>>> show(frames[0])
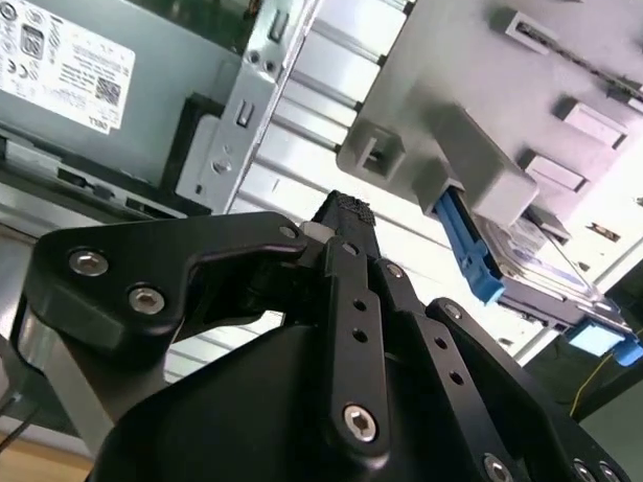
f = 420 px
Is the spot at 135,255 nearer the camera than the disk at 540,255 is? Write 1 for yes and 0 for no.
1

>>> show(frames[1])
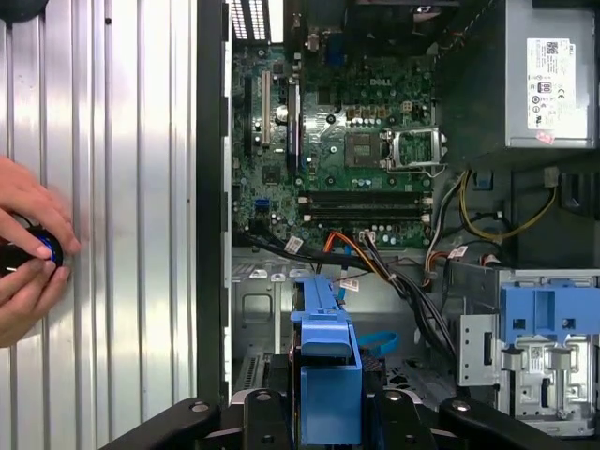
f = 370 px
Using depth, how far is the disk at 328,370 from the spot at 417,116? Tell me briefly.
Estimated: 395 millimetres.

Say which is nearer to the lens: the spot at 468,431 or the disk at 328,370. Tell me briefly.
The spot at 468,431, by the look of it.

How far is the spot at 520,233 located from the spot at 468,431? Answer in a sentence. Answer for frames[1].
I get 403 millimetres.

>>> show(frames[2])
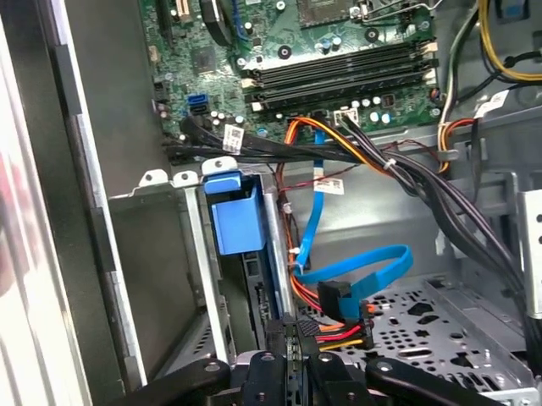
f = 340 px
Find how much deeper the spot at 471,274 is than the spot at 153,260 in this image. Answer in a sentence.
The gap is 42 millimetres.

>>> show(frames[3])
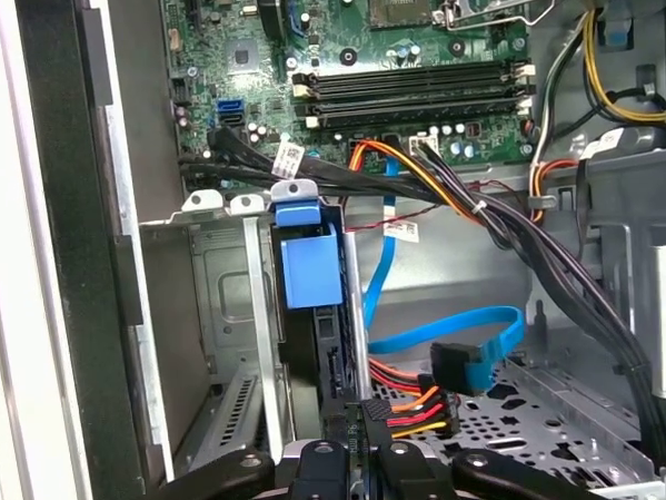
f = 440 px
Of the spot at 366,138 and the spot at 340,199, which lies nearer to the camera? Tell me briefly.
The spot at 340,199, it seems.

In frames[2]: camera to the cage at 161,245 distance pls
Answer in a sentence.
That's 264 millimetres.

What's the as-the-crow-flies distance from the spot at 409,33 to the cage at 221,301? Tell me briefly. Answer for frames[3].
Around 227 millimetres.

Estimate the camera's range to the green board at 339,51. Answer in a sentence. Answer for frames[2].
The depth is 286 millimetres.

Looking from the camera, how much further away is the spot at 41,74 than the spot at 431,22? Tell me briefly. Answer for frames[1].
Around 118 millimetres, I think.

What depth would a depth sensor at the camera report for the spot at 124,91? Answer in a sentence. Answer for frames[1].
I'd say 462 millimetres.

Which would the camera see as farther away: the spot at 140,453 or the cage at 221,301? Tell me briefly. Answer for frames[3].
The cage at 221,301.

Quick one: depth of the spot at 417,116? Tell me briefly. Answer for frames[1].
Estimated at 449 millimetres.

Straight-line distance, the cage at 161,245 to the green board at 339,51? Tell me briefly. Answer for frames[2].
Straight line: 220 millimetres.

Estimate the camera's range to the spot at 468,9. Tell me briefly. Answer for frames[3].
Approximately 296 millimetres.

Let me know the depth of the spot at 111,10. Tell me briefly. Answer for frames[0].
Roughly 169 millimetres.

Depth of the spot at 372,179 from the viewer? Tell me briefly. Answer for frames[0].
Looks like 369 millimetres.

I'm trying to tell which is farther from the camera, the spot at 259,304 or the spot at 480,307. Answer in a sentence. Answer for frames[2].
The spot at 480,307, it's more distant.

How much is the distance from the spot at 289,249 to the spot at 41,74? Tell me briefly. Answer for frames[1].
approx 382 millimetres

